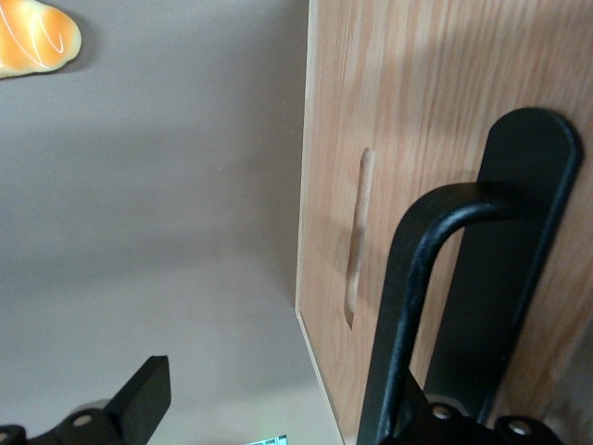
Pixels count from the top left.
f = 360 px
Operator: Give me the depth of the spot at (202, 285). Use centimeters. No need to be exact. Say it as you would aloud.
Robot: Thirty-nine centimetres
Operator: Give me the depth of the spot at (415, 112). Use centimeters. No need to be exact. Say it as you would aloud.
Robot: Fifteen centimetres
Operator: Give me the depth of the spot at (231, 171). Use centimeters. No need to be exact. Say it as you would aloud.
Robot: Thirty-four centimetres
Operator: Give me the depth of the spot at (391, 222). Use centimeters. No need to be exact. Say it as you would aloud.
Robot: Eighteen centimetres
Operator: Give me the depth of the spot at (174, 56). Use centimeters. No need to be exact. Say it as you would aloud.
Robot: Twenty-nine centimetres
